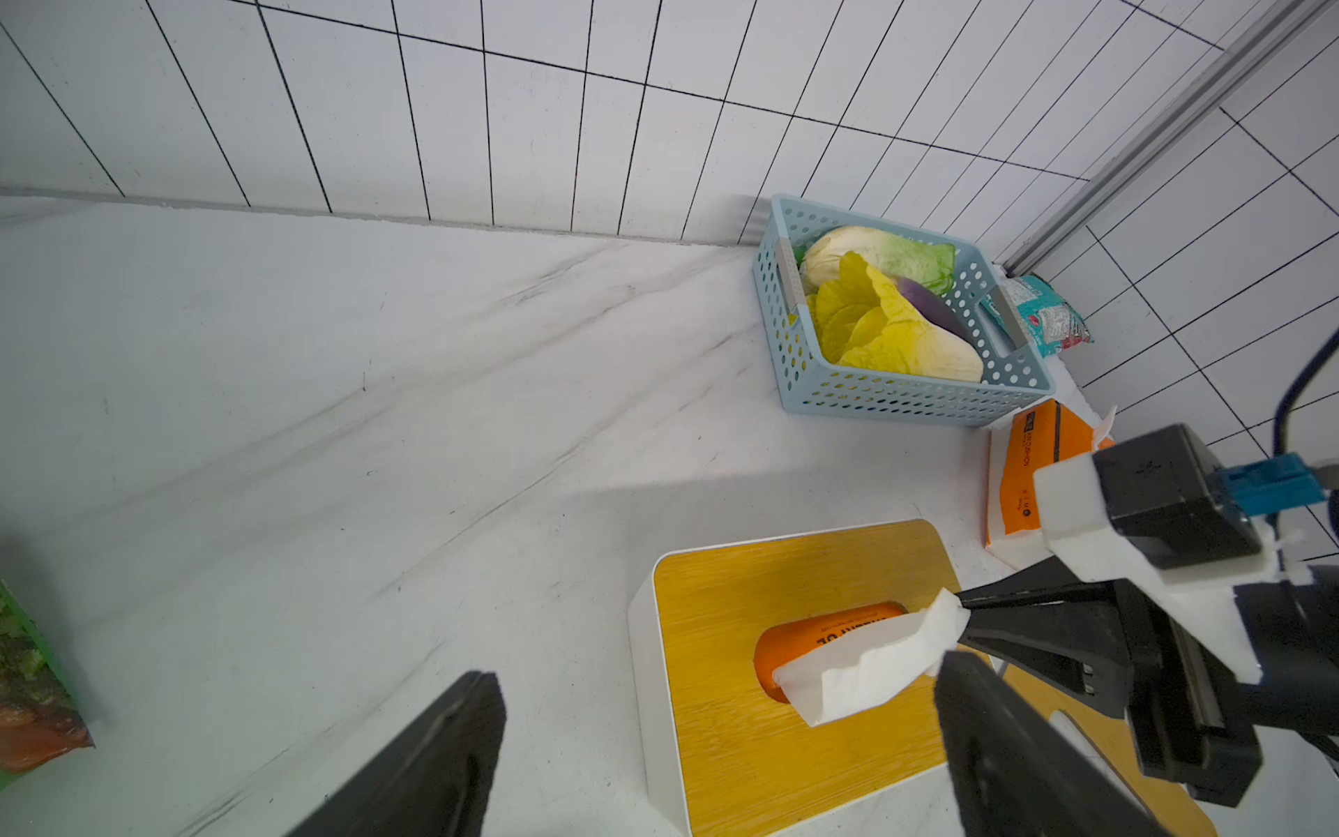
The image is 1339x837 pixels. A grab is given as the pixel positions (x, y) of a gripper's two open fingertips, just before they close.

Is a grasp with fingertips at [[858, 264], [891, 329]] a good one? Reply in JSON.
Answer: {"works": false, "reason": "slips"}

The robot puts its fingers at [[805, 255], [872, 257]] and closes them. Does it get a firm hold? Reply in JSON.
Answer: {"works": false, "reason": "slips"}

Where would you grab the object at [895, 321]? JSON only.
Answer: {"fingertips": [[847, 297], [911, 294]]}

